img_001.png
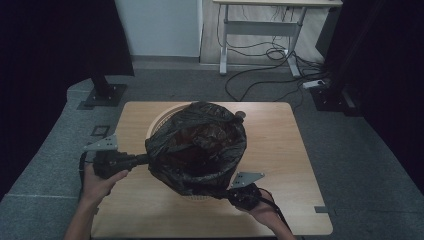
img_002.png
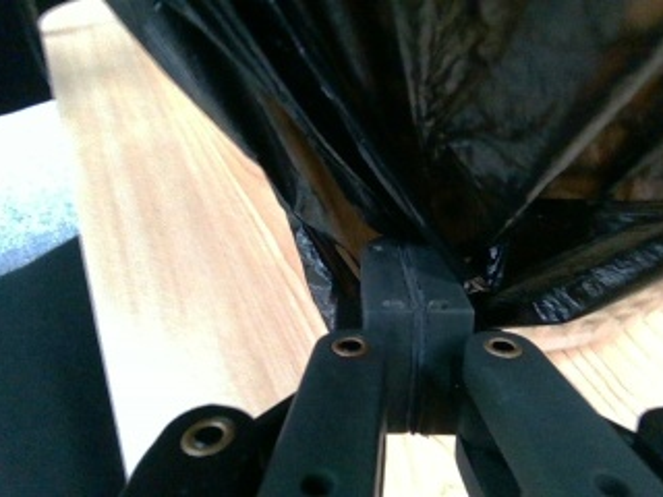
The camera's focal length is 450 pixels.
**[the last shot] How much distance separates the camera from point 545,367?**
The depth is 6.7 centimetres.

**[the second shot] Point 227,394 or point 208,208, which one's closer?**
Point 227,394 is the nearer one.

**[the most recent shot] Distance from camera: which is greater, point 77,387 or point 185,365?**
The more distant is point 77,387.

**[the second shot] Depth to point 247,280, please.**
Point 247,280 sits about 21.1 centimetres away.

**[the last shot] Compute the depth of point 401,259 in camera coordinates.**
Close to 9.3 centimetres.

